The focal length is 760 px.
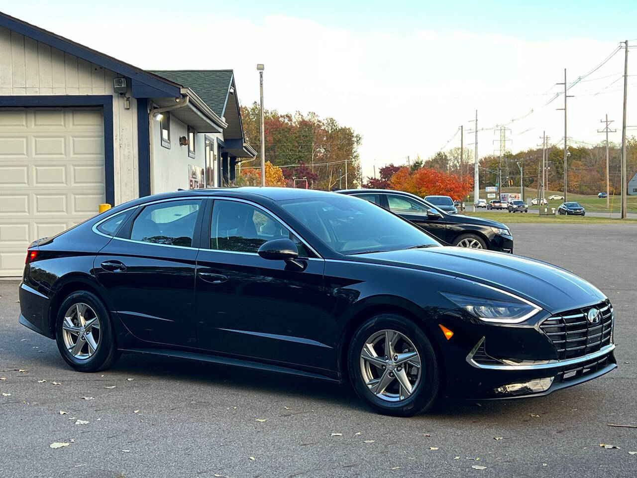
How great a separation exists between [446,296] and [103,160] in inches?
398

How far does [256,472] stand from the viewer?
423 cm

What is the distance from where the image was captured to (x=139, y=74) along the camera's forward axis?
538 inches

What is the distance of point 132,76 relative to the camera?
13609mm

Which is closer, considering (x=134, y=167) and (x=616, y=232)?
(x=134, y=167)

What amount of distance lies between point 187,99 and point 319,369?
9.77m

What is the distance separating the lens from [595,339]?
530 cm

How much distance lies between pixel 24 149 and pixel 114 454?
10.5m

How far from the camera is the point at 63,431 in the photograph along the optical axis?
16.5ft

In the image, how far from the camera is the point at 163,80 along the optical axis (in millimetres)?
13758

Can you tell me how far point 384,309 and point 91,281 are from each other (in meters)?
2.81

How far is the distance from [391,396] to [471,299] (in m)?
0.91

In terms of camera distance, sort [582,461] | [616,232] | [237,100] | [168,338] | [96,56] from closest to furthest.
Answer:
1. [582,461]
2. [168,338]
3. [96,56]
4. [237,100]
5. [616,232]

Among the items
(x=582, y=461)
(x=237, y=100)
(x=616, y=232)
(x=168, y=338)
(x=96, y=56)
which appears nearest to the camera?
(x=582, y=461)

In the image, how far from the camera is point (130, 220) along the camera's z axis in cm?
677

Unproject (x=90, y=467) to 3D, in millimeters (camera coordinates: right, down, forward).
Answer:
(-1301, 1304, 4328)

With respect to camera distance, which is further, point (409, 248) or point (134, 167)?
point (134, 167)

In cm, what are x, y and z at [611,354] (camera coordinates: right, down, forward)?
(214, 84, 553)

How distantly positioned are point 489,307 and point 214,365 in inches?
122

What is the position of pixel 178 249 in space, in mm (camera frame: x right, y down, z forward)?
(-1162, 85, 6297)

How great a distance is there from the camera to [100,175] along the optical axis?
45.3 ft

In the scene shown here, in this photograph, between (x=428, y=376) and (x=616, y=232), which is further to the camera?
(x=616, y=232)

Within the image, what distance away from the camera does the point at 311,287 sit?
5.55 metres
